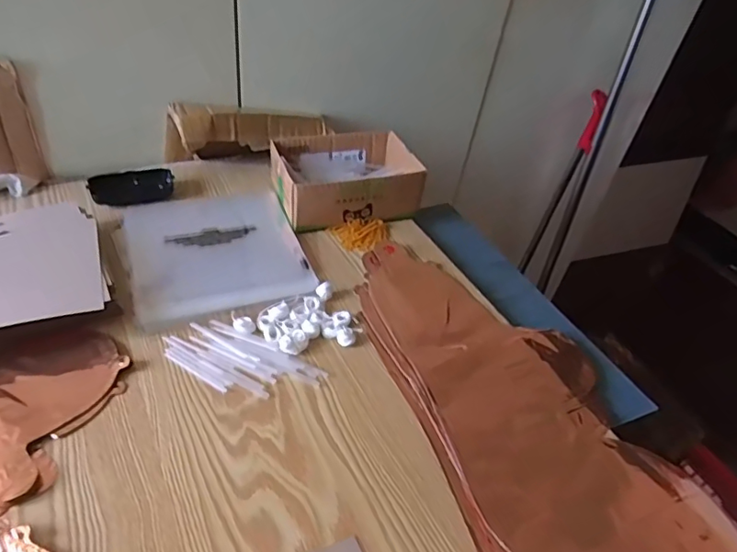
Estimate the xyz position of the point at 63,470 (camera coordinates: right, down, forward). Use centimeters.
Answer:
(-25.8, 16.5, 42.4)

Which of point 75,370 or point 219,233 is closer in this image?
point 75,370

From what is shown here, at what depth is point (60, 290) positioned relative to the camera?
0.561 m

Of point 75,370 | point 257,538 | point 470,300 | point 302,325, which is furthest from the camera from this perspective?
point 470,300

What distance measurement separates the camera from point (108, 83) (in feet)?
2.346

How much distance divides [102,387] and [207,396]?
0.100 m

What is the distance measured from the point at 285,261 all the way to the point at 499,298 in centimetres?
26.3

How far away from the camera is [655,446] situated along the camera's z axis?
848 millimetres

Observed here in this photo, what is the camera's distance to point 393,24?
3.208 ft

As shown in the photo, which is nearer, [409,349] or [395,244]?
[409,349]

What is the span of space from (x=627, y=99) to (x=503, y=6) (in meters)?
0.659

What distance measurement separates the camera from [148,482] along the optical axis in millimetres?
426

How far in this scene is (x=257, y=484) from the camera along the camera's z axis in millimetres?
440

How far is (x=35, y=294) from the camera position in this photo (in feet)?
1.794

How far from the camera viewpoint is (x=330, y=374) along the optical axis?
0.542 meters

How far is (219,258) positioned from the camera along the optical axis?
0.645 meters

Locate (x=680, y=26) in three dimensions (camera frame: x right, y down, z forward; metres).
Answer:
(0.664, -0.534, 1.280)

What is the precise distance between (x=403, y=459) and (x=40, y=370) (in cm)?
35.5

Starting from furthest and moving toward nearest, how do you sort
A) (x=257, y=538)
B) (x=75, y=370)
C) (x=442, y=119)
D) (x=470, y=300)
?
1. (x=442, y=119)
2. (x=470, y=300)
3. (x=75, y=370)
4. (x=257, y=538)

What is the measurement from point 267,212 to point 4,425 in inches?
15.65

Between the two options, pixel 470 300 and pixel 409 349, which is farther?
pixel 470 300

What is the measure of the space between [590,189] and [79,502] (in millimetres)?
1633

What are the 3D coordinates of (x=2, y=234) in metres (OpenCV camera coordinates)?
(-0.418, -0.048, 0.580)
